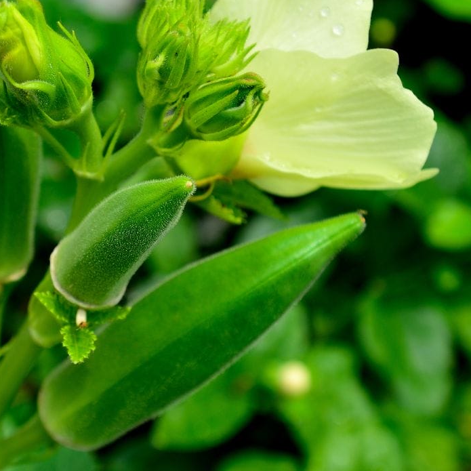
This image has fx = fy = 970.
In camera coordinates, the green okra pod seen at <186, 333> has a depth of 0.248 m.
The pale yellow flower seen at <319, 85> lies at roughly 0.229 m from the camera.
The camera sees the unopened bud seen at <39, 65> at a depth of 0.212 m.
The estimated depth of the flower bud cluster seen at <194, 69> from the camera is 0.224 m.
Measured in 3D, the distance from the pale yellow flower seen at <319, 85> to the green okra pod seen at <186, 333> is 0.071 m.
